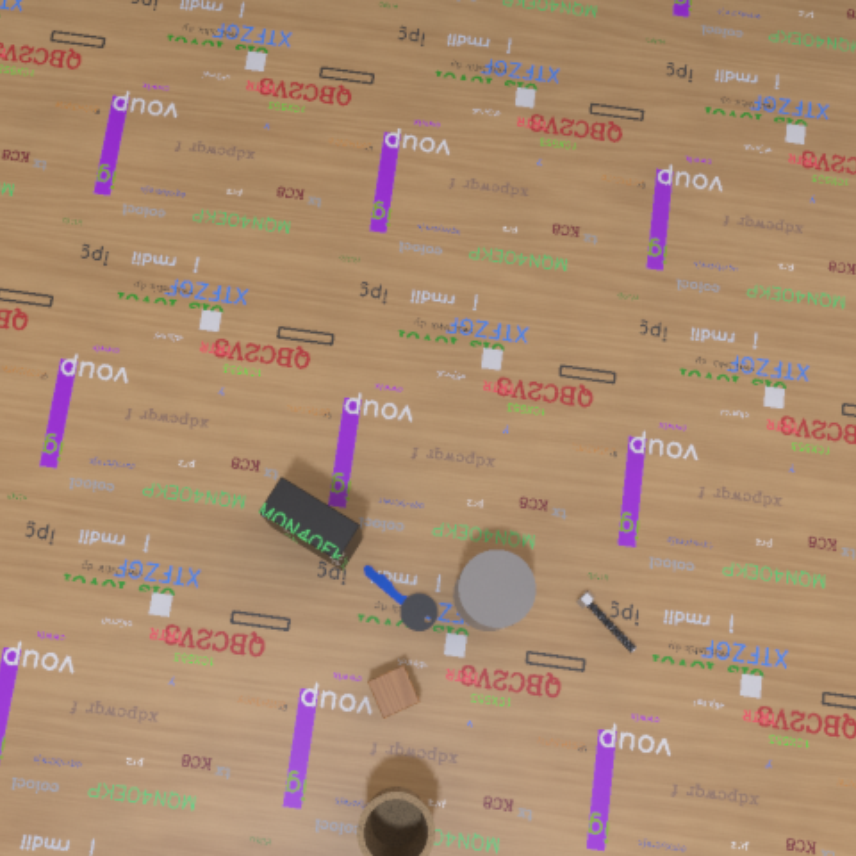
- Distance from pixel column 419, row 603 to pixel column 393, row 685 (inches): 2.1
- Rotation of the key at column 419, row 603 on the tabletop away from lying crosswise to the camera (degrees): 31
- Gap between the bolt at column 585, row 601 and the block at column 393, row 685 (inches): 4.3
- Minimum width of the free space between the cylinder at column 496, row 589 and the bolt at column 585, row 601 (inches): 1.2
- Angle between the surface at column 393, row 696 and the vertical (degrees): 90
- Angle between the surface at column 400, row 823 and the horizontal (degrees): 0
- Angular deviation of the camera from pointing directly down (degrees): 11
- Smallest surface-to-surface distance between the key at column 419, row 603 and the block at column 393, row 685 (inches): 0.8
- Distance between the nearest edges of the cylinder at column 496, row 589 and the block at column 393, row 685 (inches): 1.8
